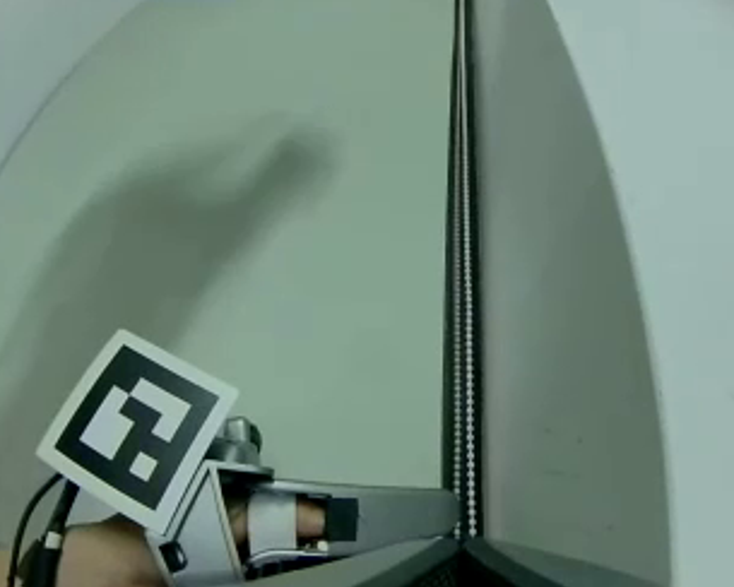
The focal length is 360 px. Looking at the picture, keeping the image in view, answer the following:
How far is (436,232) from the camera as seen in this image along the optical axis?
362mm

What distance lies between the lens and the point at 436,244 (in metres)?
0.354

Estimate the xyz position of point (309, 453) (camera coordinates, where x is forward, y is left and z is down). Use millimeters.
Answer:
(268, 49, 120)

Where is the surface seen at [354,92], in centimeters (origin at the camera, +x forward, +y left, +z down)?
(48.0, 2.5, -26.5)

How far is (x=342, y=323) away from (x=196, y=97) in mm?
416

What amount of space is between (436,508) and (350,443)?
0.114 meters

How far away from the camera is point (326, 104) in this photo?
1.539 ft

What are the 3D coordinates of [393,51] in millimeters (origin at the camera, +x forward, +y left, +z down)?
(535, -23, -370)

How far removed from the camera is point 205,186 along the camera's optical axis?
1.348ft

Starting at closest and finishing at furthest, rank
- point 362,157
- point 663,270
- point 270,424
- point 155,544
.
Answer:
point 663,270
point 155,544
point 270,424
point 362,157

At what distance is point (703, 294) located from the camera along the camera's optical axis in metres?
0.074

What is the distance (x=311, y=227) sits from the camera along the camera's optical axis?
1.220 feet

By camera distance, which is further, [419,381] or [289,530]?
[419,381]

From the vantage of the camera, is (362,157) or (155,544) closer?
(155,544)

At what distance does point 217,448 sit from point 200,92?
52.0 centimetres

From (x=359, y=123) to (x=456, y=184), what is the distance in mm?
146

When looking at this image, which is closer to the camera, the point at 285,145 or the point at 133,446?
the point at 133,446

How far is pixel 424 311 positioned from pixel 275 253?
15.1 centimetres

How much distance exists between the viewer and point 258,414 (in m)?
0.285

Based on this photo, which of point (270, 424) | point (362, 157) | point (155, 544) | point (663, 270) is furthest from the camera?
point (362, 157)

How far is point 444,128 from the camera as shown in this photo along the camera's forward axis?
17.26 inches

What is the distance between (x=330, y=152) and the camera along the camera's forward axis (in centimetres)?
42.3

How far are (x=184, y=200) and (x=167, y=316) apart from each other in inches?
5.42
